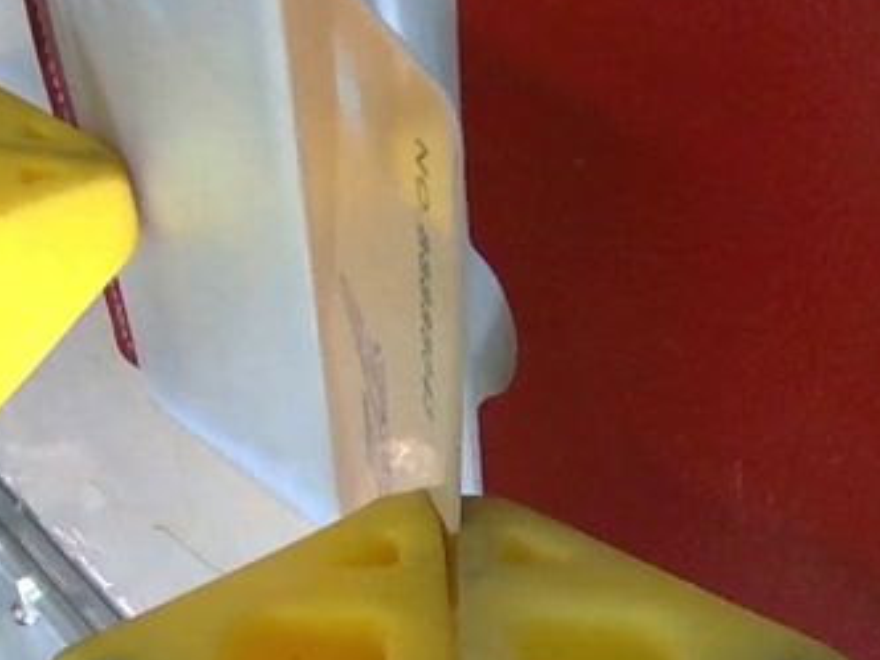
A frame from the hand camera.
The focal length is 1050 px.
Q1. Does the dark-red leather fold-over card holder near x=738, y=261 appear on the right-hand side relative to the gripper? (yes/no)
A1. Yes

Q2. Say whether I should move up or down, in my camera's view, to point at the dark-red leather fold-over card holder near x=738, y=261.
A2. up

